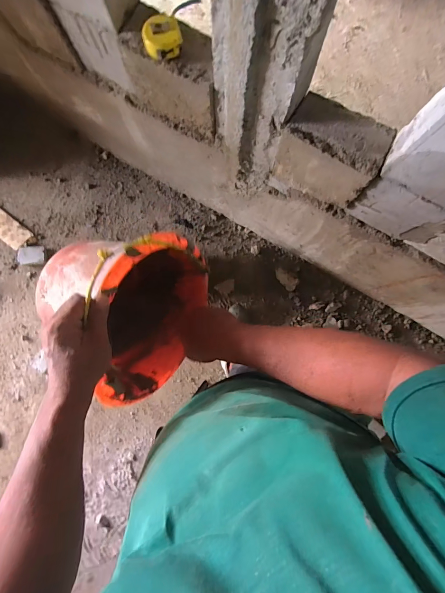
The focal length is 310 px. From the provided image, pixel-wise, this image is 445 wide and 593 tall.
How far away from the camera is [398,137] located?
594mm

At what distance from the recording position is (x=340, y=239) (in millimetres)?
957

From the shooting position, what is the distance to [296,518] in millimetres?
200

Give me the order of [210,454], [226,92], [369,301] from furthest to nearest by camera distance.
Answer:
[369,301] > [226,92] > [210,454]

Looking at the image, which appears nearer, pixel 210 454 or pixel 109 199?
pixel 210 454

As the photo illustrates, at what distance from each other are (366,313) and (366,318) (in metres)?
0.020

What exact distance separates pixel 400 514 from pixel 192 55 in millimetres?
793

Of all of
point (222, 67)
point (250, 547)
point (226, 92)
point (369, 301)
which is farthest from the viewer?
point (369, 301)

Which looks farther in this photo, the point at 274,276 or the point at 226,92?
the point at 274,276

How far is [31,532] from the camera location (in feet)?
0.992

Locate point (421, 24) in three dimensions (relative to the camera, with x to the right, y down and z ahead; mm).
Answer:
(876, -1198, 1356)

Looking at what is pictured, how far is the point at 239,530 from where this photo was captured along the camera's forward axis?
0.219 m

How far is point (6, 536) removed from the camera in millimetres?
299

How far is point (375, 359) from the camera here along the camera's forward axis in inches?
12.49

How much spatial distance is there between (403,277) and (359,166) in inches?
18.87

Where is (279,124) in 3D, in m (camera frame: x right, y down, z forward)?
(0.118, -0.355, 0.633)

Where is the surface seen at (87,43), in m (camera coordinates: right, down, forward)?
(-0.317, -0.592, 0.719)

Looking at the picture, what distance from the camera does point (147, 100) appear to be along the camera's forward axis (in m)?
0.798

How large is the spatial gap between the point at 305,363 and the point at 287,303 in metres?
0.950

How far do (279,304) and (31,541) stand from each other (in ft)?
3.586

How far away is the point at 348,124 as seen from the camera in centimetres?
62.6

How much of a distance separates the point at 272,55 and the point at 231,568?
0.636 metres
